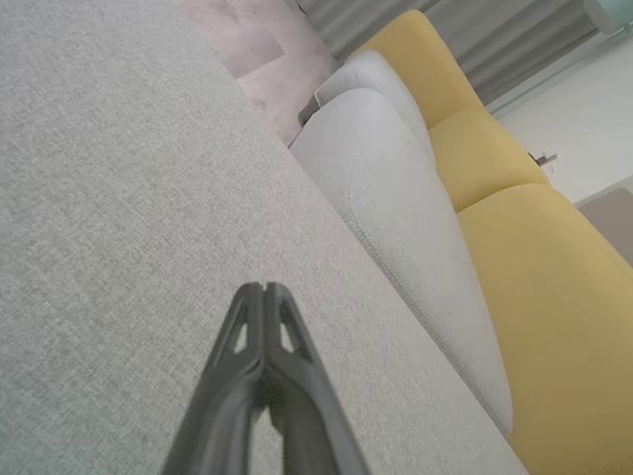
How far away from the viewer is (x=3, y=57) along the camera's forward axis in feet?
0.567

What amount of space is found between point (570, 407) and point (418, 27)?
2533 mm

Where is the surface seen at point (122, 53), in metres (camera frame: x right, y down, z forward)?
(-0.116, -0.111, 0.253)

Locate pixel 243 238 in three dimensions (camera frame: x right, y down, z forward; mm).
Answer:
(-42, 1, 247)

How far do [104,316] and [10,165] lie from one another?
0.216 ft

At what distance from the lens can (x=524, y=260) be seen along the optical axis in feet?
4.124

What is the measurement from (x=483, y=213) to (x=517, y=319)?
59.4cm

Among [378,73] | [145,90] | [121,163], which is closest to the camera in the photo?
[121,163]

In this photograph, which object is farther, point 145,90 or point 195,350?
point 145,90

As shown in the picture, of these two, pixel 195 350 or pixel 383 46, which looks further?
pixel 383 46

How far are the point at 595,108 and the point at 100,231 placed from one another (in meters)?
2.800

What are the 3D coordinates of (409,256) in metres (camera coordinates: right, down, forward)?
(0.139, 0.030, 0.685)

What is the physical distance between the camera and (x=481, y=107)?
8.935ft

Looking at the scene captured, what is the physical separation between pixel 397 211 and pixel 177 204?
0.568 metres

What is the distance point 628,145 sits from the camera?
197.6cm

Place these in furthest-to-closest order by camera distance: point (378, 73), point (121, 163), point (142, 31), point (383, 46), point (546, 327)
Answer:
1. point (383, 46)
2. point (378, 73)
3. point (546, 327)
4. point (142, 31)
5. point (121, 163)

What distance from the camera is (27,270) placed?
0.437ft

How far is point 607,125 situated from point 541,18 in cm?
149.3

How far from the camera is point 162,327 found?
0.546ft

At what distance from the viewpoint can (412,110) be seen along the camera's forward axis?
2201 millimetres

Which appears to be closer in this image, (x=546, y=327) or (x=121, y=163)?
(x=121, y=163)

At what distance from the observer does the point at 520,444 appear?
0.810 metres

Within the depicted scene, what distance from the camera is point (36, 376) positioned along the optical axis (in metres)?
0.120
